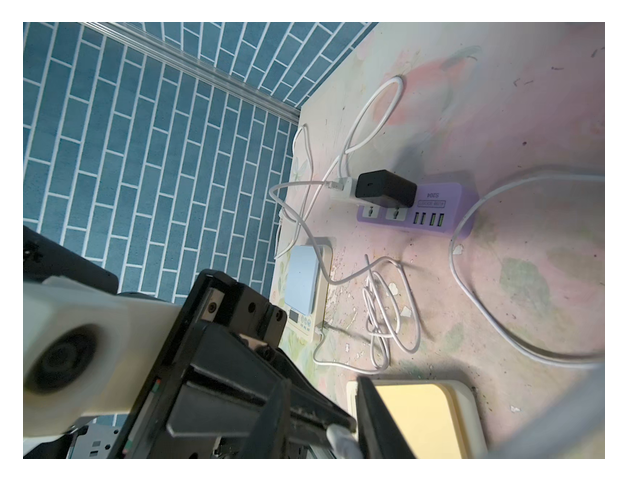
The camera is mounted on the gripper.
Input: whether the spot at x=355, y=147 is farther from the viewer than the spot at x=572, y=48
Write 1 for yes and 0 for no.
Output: 1
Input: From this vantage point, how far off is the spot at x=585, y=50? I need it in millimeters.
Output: Around 201 millimetres.
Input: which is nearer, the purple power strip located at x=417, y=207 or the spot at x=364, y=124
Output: The purple power strip located at x=417, y=207.
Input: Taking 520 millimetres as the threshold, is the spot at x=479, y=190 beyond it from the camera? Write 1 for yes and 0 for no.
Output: 0
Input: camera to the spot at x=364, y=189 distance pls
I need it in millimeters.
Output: Around 287 millimetres.
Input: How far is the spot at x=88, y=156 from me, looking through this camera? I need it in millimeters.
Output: Around 588 millimetres.
